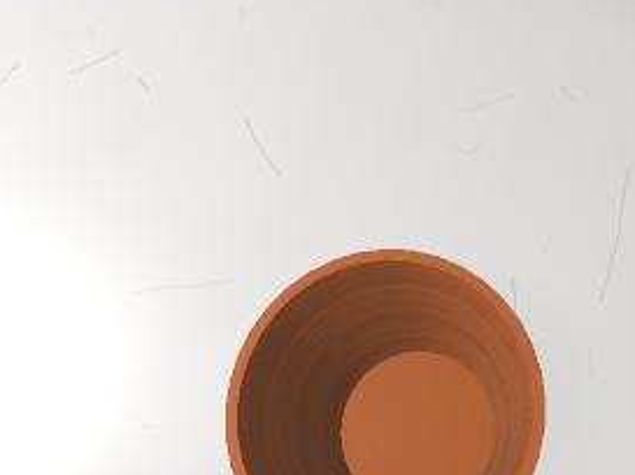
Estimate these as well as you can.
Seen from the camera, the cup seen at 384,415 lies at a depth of thirty centimetres.
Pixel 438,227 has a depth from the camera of thirty-two centimetres.
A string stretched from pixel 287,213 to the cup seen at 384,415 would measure eight centimetres.
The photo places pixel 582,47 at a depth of thirty-three centimetres.
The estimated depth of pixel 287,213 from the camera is thirty-three centimetres.
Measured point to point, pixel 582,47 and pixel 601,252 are eight centimetres apart.
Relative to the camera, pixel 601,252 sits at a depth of thirty centimetres.
